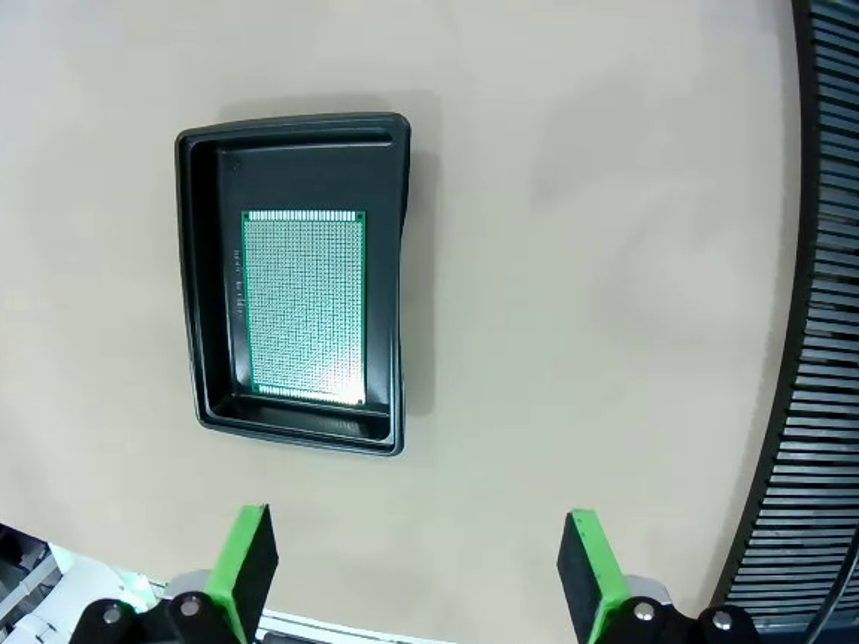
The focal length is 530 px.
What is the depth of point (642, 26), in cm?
21.7
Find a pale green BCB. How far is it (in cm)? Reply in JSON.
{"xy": [301, 307], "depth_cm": 32.0}
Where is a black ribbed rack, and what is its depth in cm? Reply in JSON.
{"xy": [828, 297], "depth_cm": 22.0}
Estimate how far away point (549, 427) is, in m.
0.310
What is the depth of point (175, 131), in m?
0.299
